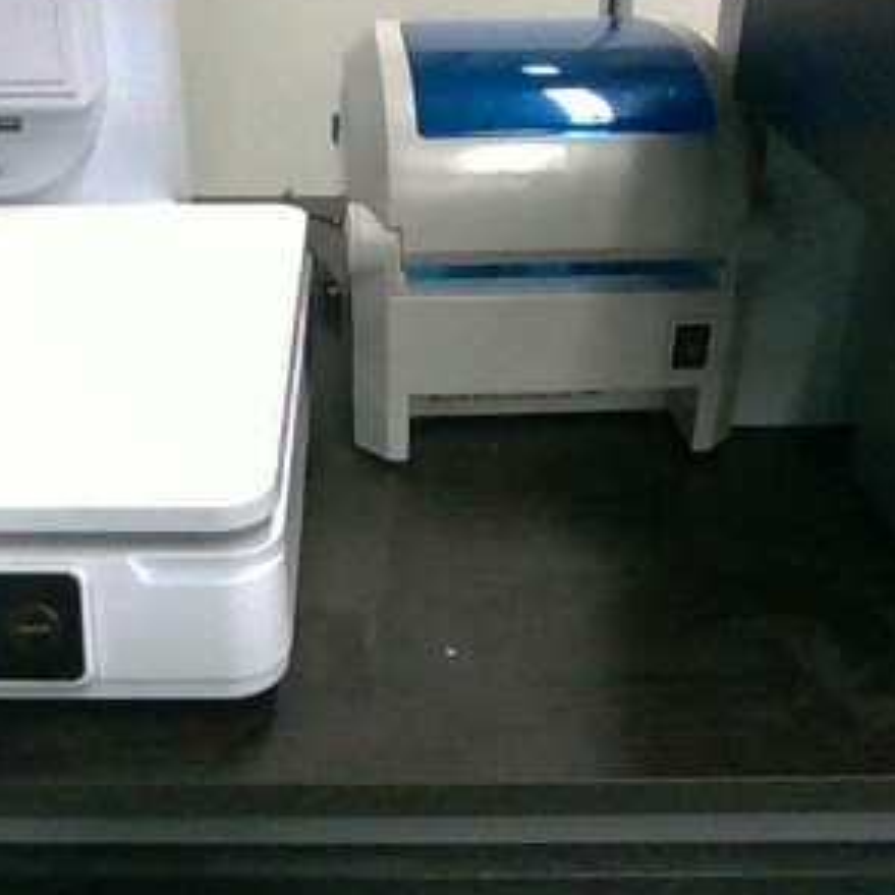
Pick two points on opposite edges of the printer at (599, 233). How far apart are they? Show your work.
Physical size: about 16.2 cm
Endpoints: (346, 241), (740, 229)
Size in pixels = sqrt((740 - 346)^2 + (241 - 229)^2) = 394 px
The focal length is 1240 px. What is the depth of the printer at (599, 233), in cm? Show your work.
Distance from the camera = focal length * physical size / size in pixels = 1240 * 16.2 / 394 = 51.0 cm
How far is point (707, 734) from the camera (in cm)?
41.3
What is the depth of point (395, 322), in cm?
52.3
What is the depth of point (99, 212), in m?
0.606
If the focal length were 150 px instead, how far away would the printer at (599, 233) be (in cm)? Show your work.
Distance from the camera = focal length * physical size / size in pixels = 150 * 16.2 / 394 = 6.2 cm
